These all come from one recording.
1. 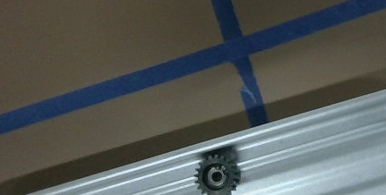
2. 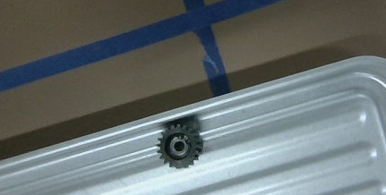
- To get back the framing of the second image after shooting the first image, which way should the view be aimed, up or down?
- Down
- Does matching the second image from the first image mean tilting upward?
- No
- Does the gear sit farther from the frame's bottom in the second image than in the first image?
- Yes
